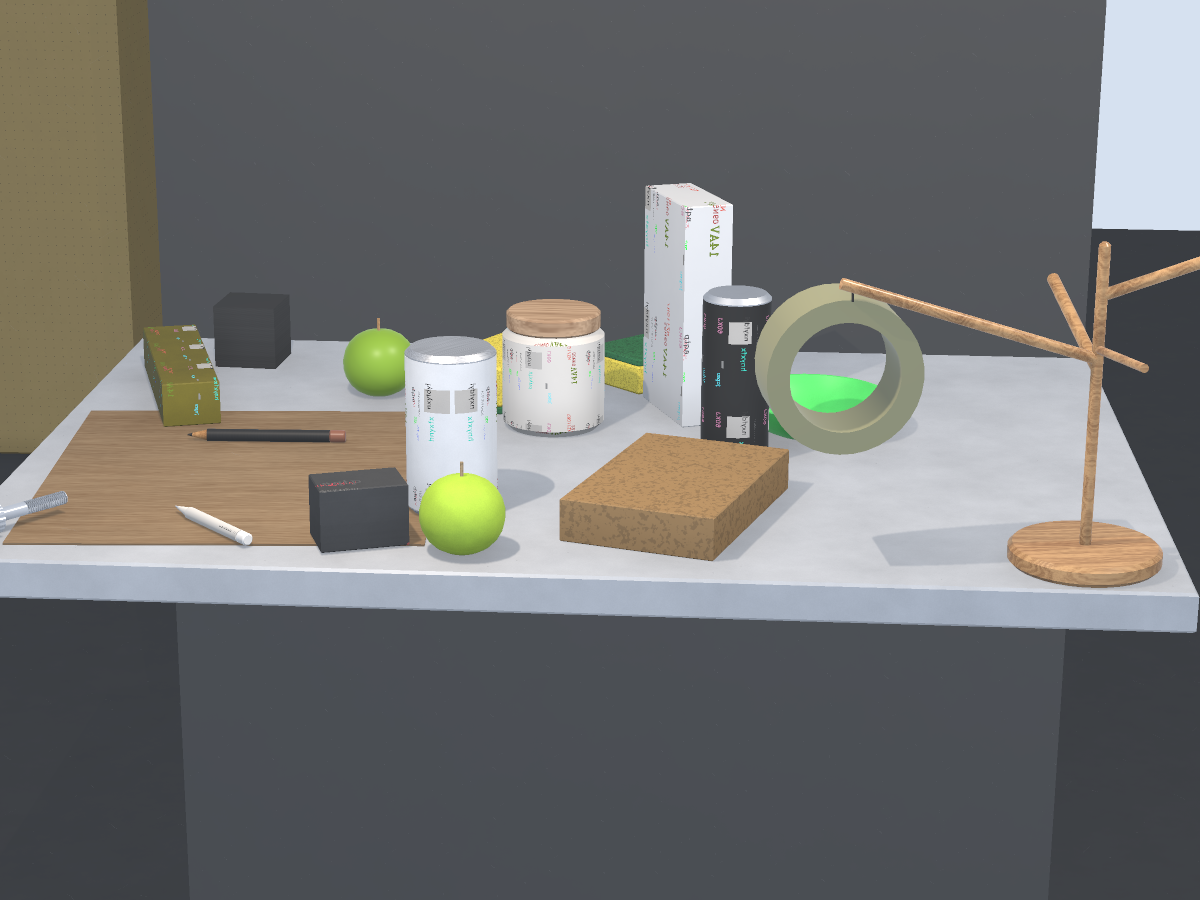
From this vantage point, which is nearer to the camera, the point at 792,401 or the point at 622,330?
the point at 792,401

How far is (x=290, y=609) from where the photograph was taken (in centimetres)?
249.6

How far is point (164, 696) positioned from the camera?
3391 mm

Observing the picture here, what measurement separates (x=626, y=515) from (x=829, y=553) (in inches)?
5.67

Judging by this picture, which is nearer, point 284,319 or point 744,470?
point 744,470

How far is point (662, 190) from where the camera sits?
6.685 feet

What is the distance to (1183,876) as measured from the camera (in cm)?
289.7

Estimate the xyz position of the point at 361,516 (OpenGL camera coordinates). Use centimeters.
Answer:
(-16.5, -4.6, -172.6)

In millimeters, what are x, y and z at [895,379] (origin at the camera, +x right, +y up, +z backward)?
(199, 48, -1679)

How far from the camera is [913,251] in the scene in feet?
7.697

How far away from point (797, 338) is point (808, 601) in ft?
0.591

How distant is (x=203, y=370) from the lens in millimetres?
2045

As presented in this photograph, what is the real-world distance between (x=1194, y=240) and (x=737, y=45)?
13.609 feet

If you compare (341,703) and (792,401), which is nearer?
(792,401)

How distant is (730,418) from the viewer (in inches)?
75.12

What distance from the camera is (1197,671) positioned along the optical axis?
349.9 centimetres

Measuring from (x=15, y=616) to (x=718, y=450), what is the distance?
81.37 inches
